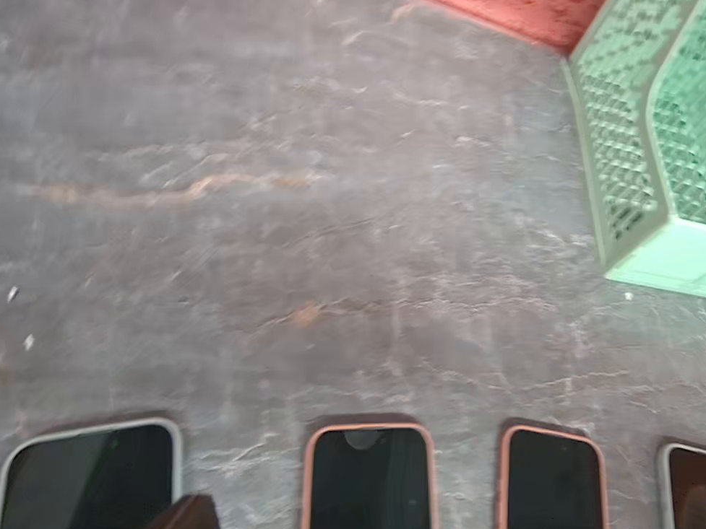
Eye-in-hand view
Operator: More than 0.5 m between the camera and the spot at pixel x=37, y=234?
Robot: no
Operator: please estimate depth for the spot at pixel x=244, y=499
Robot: about 28.6 cm
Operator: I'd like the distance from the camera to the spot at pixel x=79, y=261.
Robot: about 33.0 cm
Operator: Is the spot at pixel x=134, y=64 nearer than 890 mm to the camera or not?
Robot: yes
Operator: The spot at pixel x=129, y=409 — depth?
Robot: about 29.8 cm
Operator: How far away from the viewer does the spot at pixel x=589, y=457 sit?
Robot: about 31.2 cm
